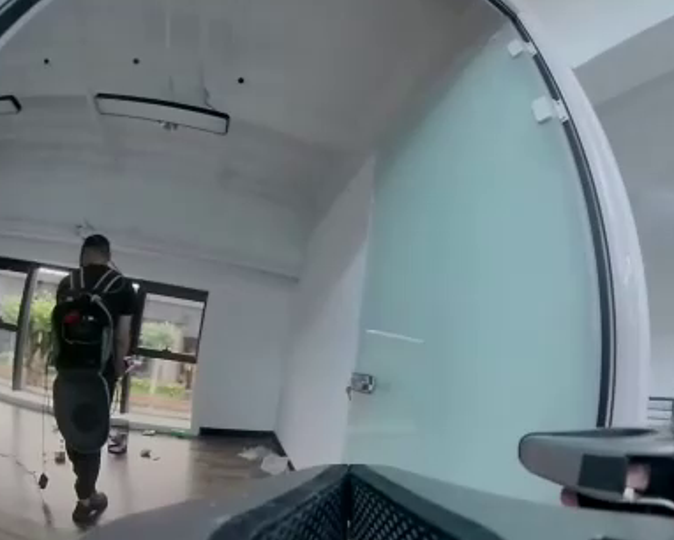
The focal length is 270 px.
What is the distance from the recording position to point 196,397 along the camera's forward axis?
281.0 cm

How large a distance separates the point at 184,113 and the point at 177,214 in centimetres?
150.6

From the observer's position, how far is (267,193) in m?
3.646

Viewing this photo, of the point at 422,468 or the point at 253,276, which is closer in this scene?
the point at 422,468

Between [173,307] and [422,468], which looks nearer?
[422,468]

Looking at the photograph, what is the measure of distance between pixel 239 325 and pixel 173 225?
152.4 centimetres

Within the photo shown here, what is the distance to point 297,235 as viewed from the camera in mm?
3647

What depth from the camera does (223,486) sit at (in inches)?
61.85

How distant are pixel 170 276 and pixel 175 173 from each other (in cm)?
136.0

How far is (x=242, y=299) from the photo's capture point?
131.20 inches

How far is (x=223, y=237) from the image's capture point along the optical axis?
10.841 feet

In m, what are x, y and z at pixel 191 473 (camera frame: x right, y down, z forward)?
(-1.270, 1.654, 1.659)

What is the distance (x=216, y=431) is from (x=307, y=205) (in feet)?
10.705

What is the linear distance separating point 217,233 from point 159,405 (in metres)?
2.355

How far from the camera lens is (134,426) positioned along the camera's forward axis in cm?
241.8

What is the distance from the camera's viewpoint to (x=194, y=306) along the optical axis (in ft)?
10.602

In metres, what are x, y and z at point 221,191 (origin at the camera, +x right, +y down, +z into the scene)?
(-1.512, -1.079, 3.438)

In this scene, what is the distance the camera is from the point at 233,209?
3446 millimetres

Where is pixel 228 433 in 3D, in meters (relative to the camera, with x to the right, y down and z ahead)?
(-1.411, 2.009, 2.812)

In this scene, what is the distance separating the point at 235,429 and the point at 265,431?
394mm
